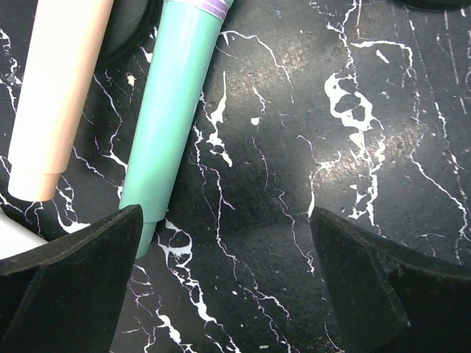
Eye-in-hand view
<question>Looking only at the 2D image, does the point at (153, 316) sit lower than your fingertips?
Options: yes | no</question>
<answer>yes</answer>
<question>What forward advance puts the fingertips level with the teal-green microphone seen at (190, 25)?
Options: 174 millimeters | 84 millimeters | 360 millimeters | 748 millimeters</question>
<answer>84 millimeters</answer>
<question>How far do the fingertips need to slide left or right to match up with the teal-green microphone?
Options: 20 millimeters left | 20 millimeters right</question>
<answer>20 millimeters left</answer>
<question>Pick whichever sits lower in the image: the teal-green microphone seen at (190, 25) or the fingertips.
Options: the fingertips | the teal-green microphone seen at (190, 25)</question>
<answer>the fingertips</answer>
